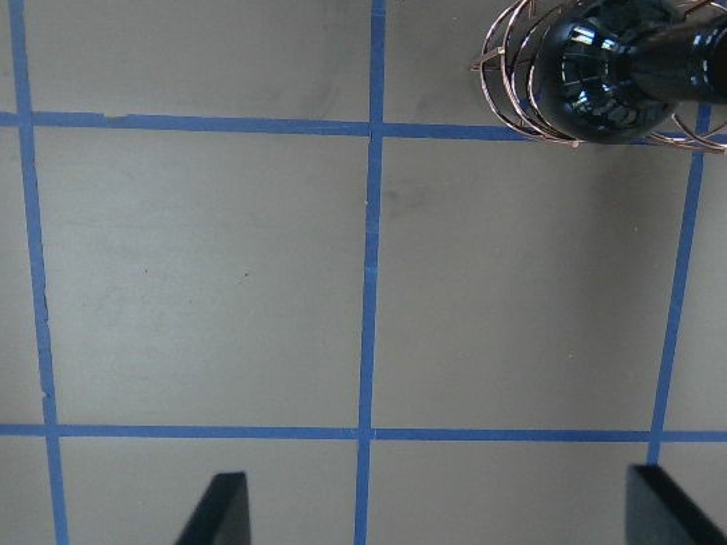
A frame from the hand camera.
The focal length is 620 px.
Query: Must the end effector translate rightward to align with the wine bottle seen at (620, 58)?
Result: yes
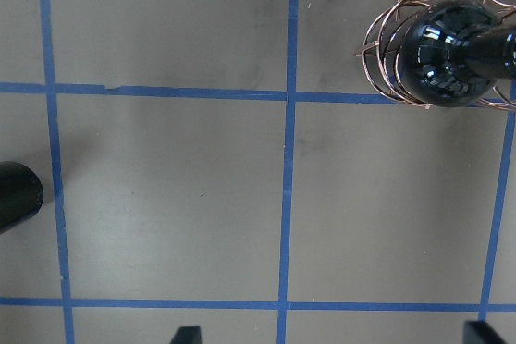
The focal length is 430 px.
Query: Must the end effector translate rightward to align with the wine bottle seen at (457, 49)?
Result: yes
